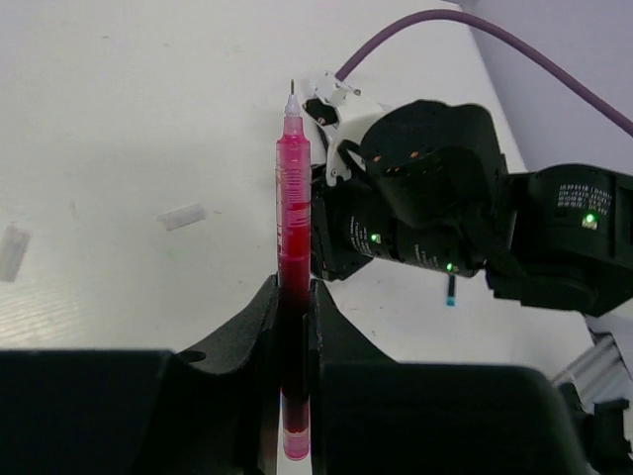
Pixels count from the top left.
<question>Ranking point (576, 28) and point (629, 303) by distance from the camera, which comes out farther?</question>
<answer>point (576, 28)</answer>
